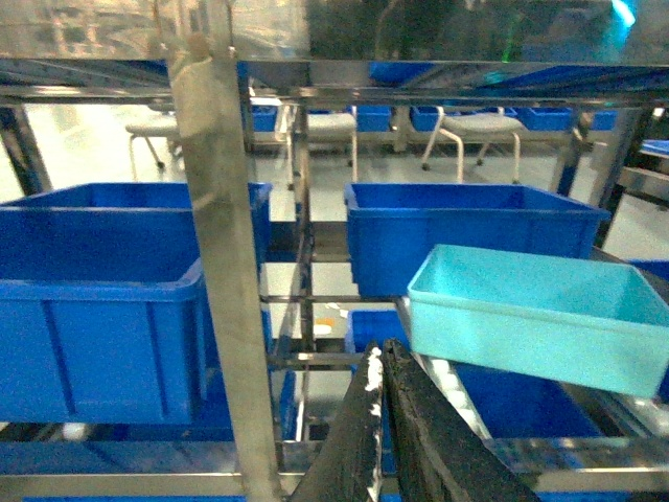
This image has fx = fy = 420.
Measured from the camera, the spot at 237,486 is 43.0 cm away.
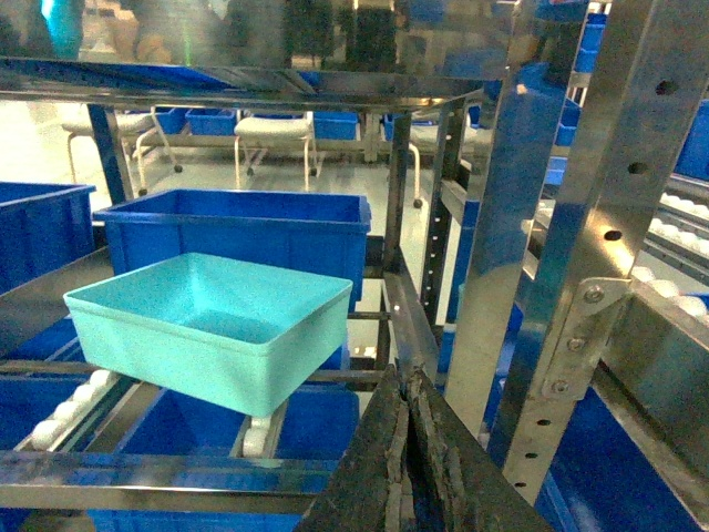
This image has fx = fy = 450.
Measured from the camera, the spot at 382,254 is 109.5 cm away.
